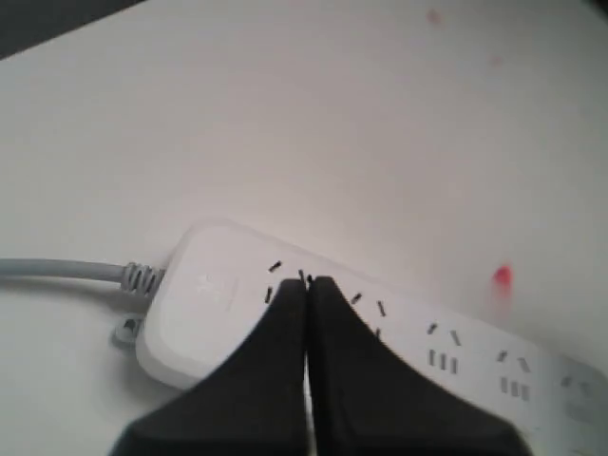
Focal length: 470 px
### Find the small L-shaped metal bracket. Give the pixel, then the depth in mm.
Not in the image

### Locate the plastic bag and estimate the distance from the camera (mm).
No plastic bag in this image

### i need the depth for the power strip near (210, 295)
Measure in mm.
211 mm

